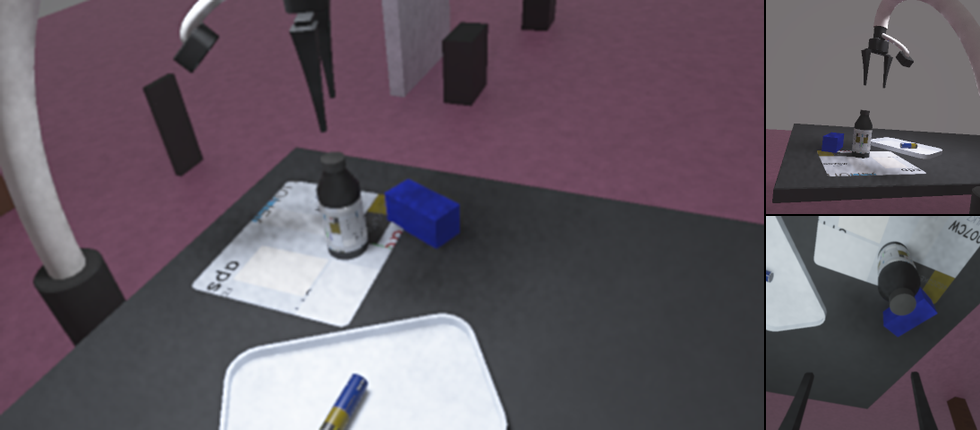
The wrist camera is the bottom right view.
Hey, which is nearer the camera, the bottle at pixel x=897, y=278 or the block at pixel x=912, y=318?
the bottle
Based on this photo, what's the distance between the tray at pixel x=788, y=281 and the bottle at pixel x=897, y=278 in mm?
about 242 millimetres
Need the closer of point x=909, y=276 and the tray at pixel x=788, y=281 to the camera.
point x=909, y=276
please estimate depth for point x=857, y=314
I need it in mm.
about 379 millimetres
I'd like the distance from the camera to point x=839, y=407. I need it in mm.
about 2485 millimetres
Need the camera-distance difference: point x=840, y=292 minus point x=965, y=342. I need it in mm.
about -1089 millimetres
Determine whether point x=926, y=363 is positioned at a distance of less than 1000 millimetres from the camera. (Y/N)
N
